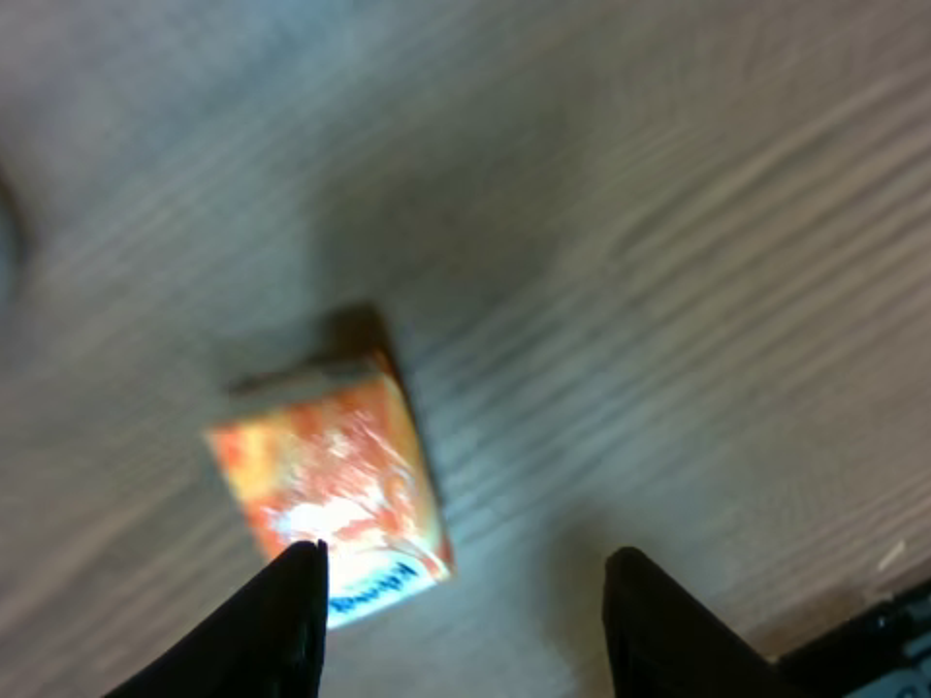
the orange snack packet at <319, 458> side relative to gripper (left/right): Left
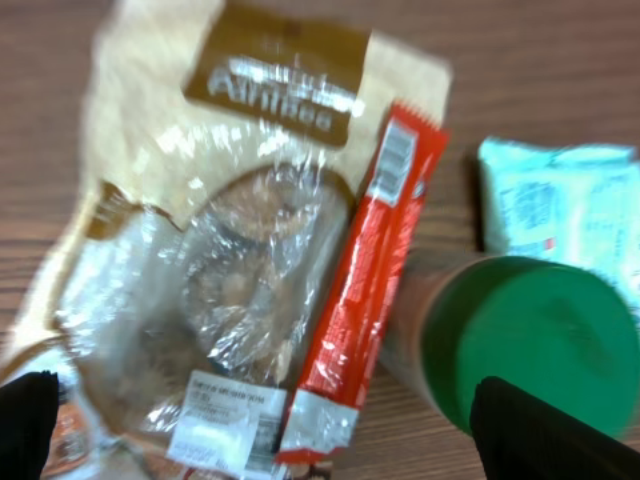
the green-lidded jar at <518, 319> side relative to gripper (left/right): Right
